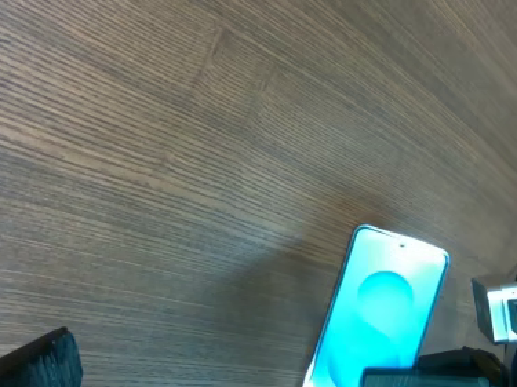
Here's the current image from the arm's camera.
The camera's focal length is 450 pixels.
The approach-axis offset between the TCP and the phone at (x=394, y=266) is 7.8in.
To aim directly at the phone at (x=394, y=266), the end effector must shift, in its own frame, down.
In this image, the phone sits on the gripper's right.
